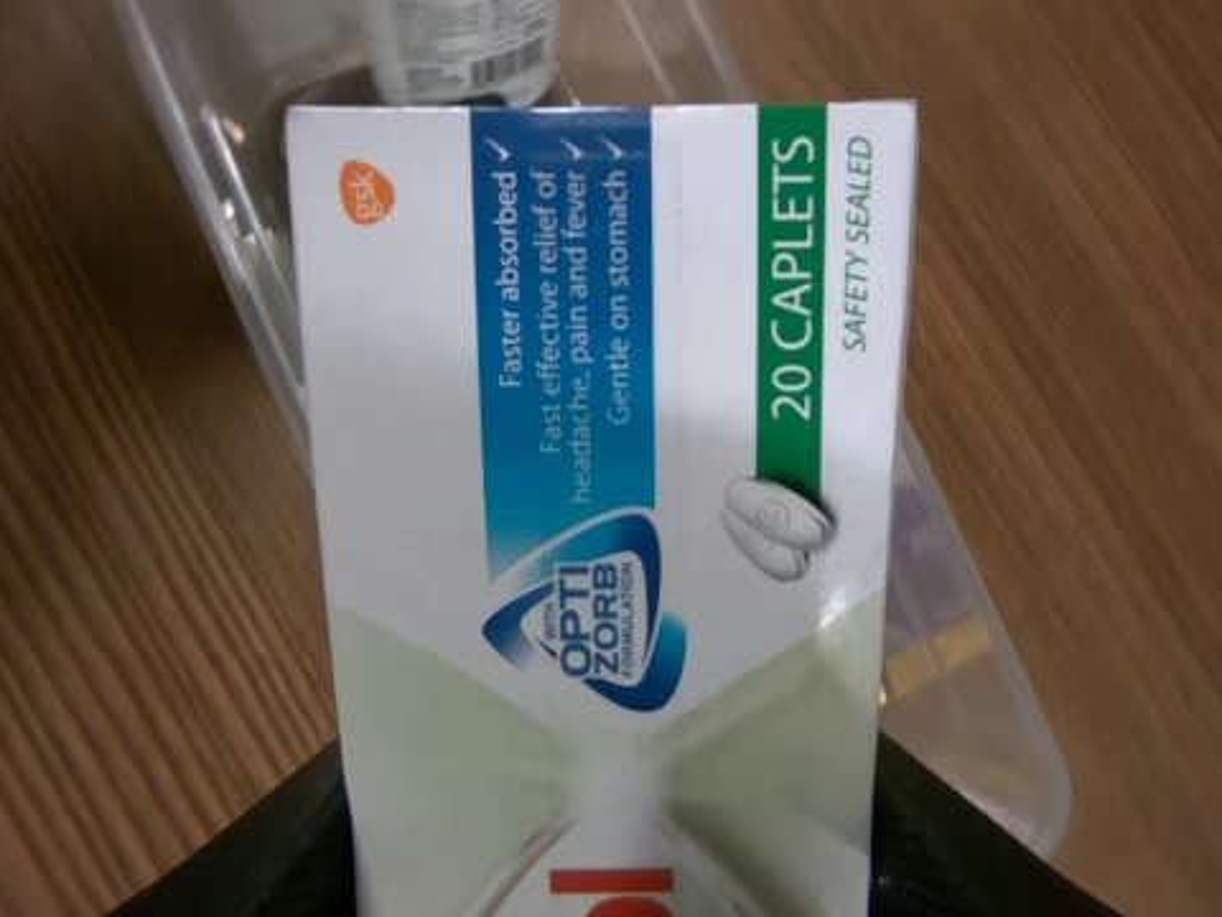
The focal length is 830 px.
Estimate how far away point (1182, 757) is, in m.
0.310
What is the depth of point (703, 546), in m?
0.071
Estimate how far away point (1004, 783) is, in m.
0.297
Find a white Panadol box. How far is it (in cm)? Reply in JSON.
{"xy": [604, 281], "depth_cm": 6.7}
